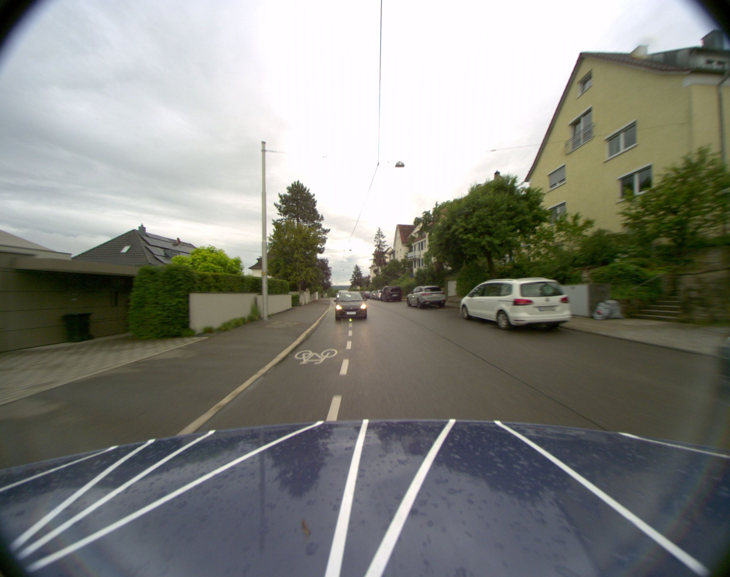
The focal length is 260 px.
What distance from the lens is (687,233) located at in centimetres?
986

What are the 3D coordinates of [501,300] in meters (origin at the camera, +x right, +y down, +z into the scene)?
(4.53, 0.30, 8.62)

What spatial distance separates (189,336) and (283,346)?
3169mm

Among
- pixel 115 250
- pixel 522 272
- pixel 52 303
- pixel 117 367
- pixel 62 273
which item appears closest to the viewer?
pixel 117 367

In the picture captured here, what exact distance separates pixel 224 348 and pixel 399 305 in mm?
17016

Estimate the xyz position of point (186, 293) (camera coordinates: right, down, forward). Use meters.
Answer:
(-5.90, 0.09, 8.42)

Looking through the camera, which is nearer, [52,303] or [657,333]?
[657,333]

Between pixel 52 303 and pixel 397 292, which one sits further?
pixel 397 292

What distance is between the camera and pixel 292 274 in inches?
1190

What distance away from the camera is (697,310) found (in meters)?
7.53

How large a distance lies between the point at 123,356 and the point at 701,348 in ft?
44.0

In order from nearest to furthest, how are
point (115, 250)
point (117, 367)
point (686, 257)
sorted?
point (117, 367), point (686, 257), point (115, 250)

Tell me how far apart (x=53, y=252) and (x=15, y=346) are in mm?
19640

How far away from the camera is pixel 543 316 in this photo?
765 centimetres

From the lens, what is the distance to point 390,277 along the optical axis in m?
50.3

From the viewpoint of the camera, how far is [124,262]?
2699 centimetres

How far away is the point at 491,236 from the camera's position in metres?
17.4

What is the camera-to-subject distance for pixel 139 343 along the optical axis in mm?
7872

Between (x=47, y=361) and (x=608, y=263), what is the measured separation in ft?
63.2

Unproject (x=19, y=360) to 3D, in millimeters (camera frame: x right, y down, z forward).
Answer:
(-8663, 1712, 6395)

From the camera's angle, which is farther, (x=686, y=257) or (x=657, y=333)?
(x=686, y=257)

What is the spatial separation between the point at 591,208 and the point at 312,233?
25400mm

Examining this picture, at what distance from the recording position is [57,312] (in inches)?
312
